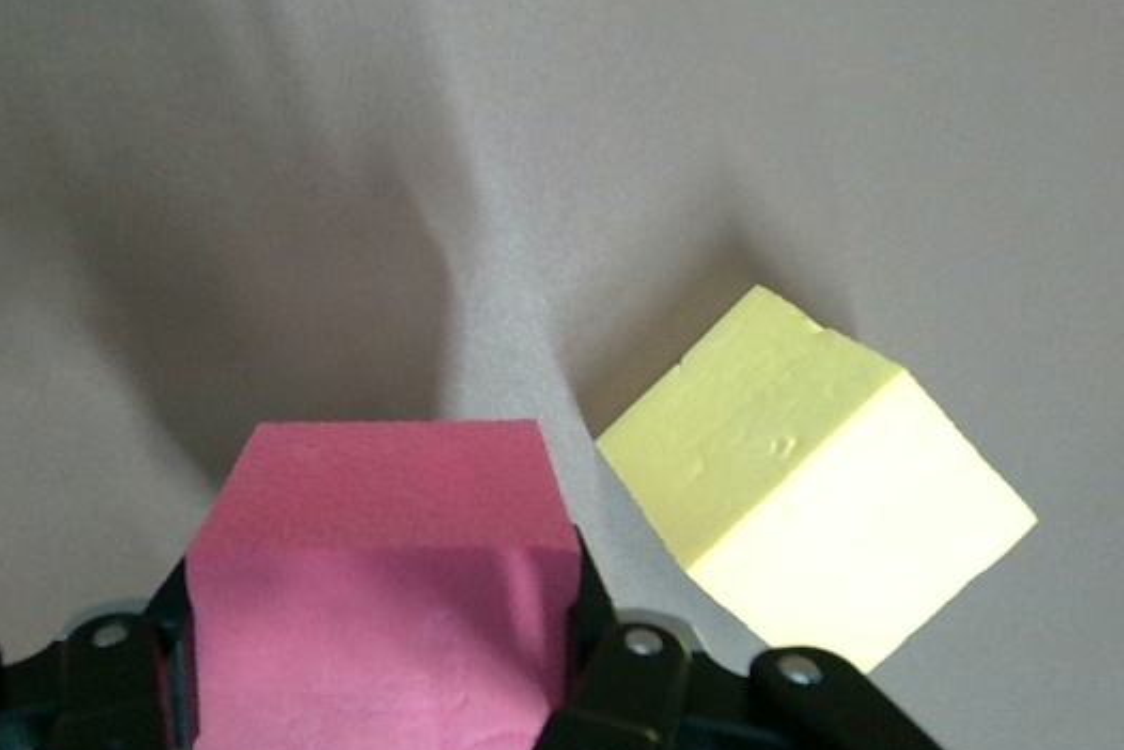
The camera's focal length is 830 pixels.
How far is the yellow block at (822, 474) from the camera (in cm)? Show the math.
Actual span: about 6.2 cm
Endpoints: (703, 588), (918, 383)
Span in the image = sqrt((918 - 703)^2 + (588 - 383)^2) = 297 px
Depth = focal length * actual span / span in the image = 830 * 6.2 / 297 = 17.3 cm
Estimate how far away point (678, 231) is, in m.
0.21
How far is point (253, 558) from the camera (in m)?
0.12
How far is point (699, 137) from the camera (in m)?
0.21
